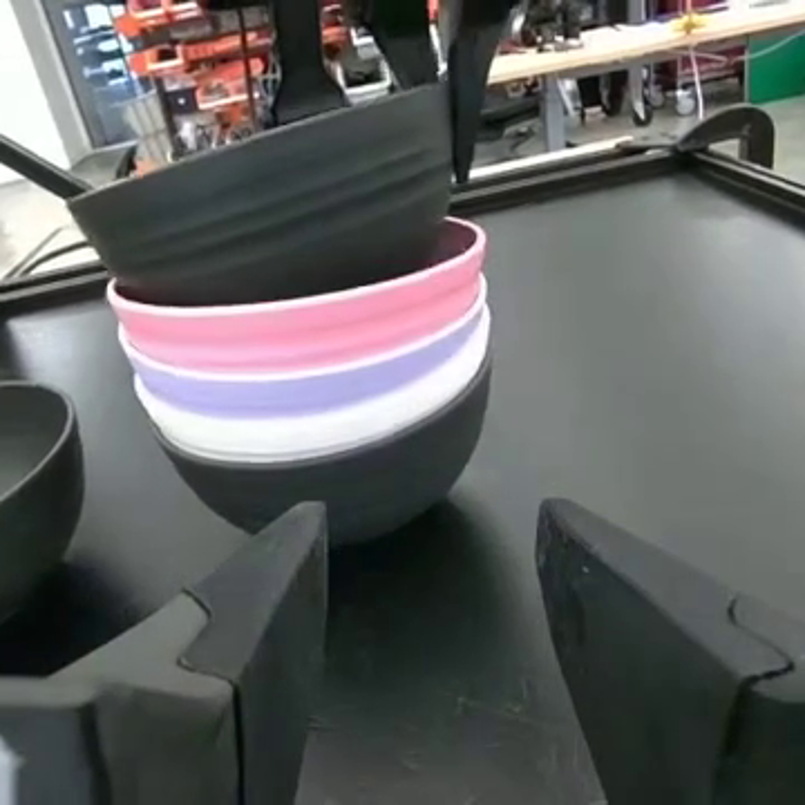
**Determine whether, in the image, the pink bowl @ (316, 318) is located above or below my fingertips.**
Above

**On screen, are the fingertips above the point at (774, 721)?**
Yes

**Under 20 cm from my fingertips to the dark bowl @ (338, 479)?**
Yes

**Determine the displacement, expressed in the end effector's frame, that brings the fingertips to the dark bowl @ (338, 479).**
Left: 2.0 cm, down: 5.9 cm and forward: 13.7 cm

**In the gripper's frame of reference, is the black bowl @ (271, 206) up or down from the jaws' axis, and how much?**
Up: 3.6 cm

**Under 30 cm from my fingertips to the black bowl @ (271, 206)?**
Yes

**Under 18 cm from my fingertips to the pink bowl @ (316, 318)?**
Yes

